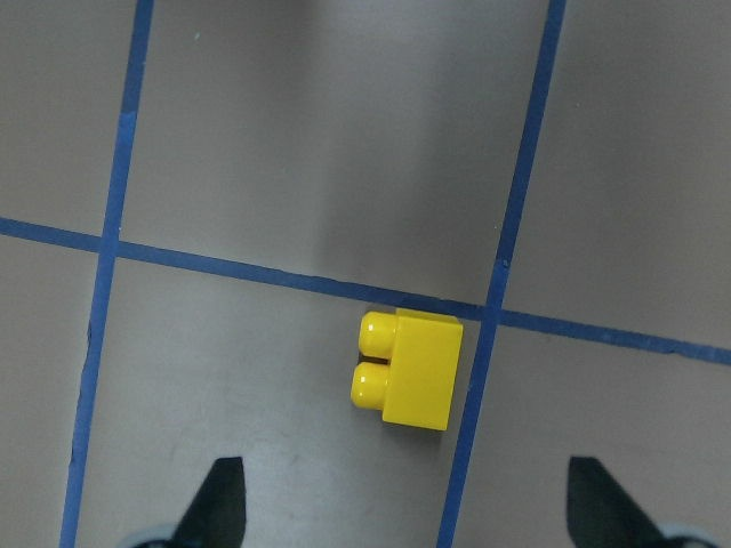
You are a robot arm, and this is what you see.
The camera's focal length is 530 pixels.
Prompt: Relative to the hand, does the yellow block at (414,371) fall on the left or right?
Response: Right, judging by the image.

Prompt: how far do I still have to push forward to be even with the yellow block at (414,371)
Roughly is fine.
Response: Approx. 14 cm.

